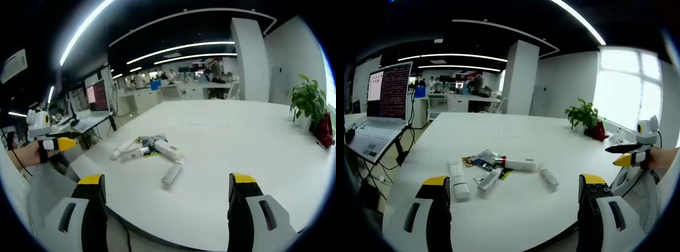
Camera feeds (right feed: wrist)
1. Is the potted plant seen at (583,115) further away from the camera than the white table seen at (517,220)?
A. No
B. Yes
B.
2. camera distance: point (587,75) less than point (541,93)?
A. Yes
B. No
A.
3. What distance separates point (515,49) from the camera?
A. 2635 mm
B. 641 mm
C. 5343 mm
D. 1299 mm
A.
